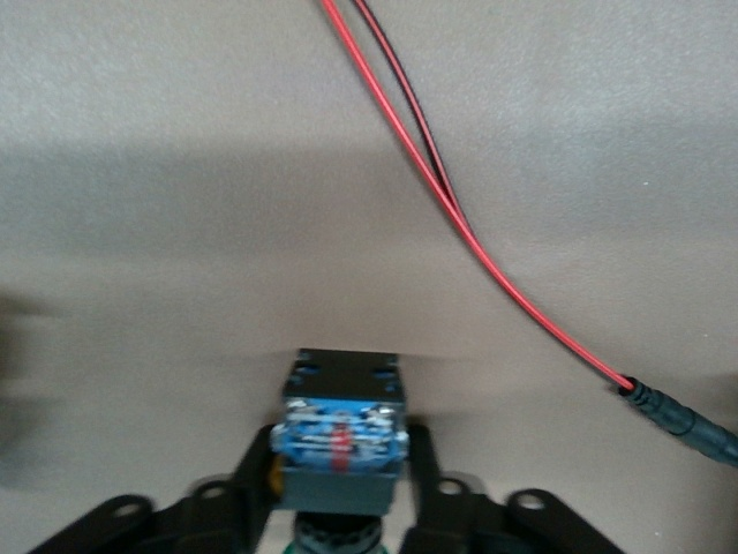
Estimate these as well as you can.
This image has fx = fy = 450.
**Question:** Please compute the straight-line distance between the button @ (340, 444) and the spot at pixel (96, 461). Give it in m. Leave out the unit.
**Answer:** 0.098

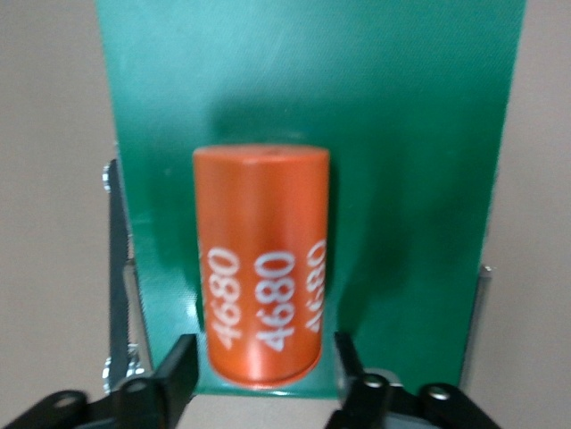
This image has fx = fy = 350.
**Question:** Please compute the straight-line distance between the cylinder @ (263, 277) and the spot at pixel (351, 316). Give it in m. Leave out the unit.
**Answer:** 0.058

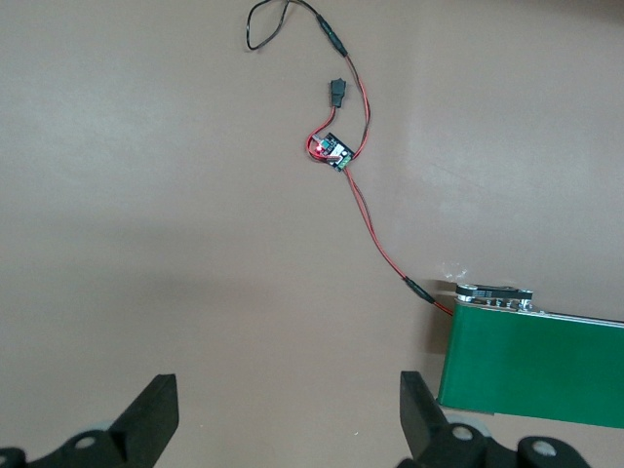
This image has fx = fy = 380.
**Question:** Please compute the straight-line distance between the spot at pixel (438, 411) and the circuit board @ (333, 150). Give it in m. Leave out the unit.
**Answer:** 0.467

